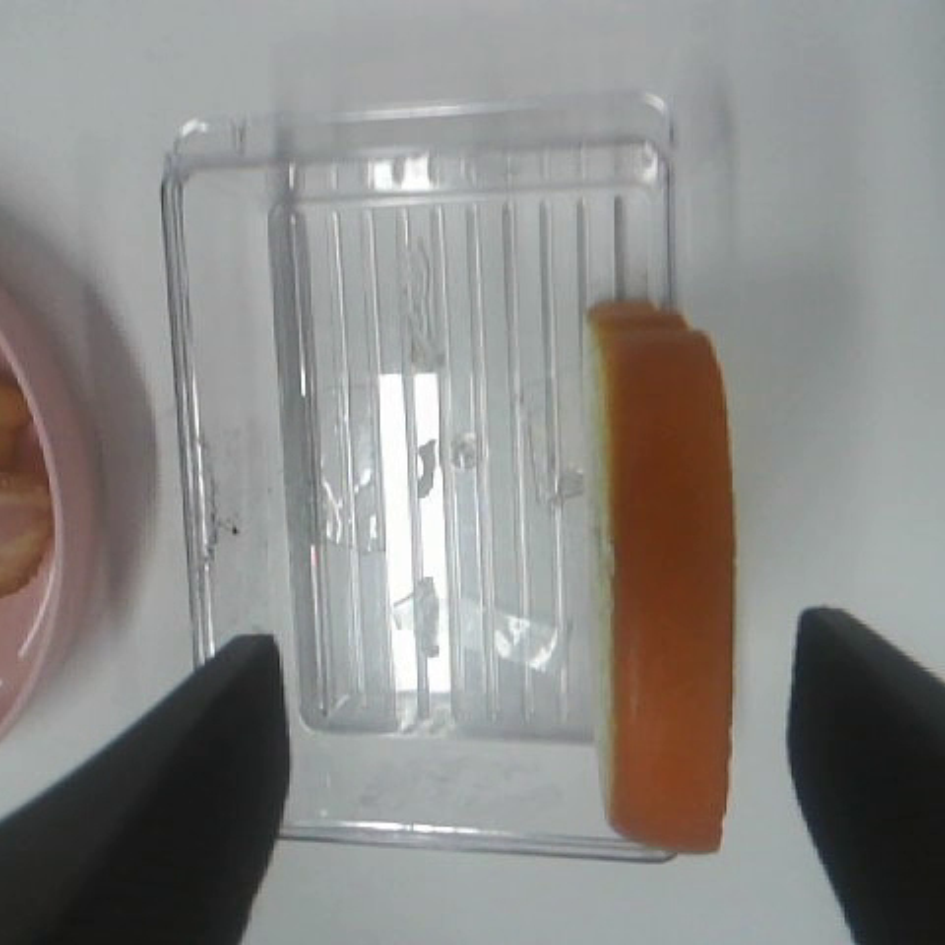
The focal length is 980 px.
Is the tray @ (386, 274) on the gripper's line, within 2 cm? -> no
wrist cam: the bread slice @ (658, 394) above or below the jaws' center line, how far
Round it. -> up 2 cm
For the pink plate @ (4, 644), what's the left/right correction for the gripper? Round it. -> left 17 cm
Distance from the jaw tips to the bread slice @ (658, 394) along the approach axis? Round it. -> about 5 cm
